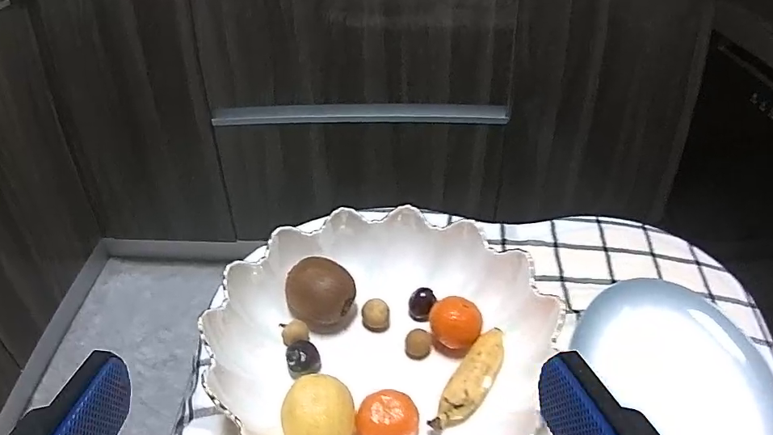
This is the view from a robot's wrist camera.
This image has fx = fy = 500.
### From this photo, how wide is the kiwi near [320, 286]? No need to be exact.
roughly 6cm

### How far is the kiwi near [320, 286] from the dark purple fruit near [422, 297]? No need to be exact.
roughly 9cm

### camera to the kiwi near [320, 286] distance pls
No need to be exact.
roughly 43cm

